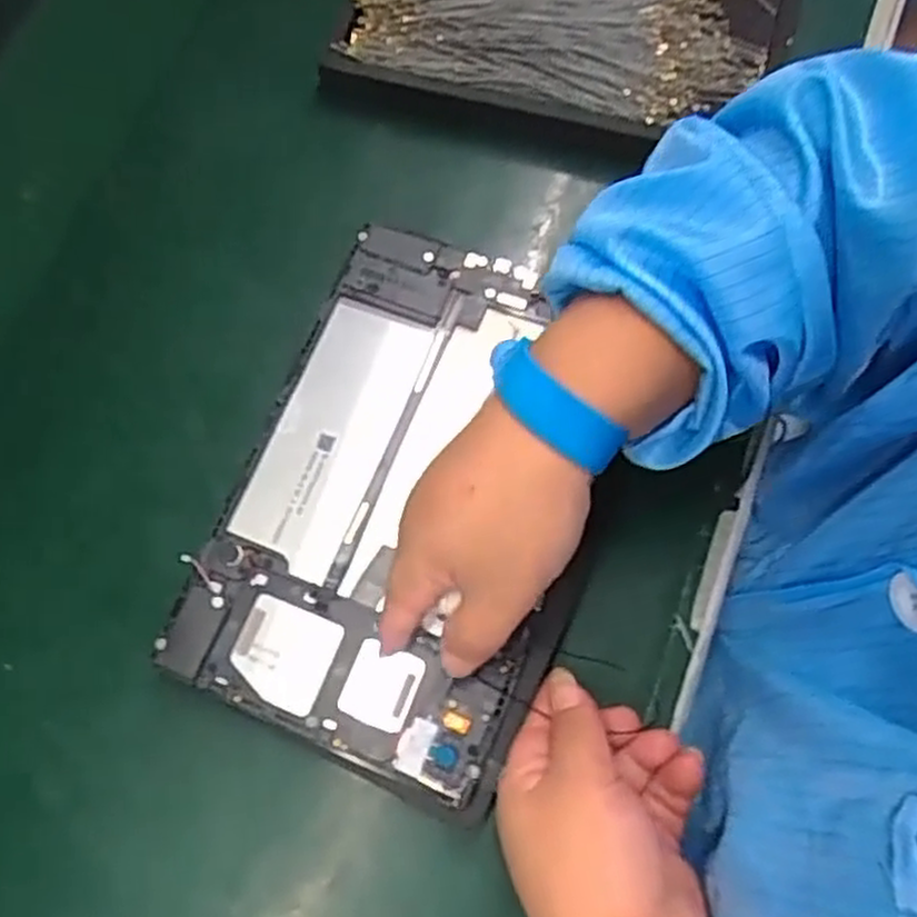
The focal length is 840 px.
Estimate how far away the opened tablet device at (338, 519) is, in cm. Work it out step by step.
Edges: (532, 272), (292, 732)
Real size ~ 23.7 cm
Apparent size = sqrt((532 - 292)**2 + (732 - 272)**2) = 519 px
Depth = focal length * real size / apparent size = 840 * 23.7 / 519 = 38.4 cm
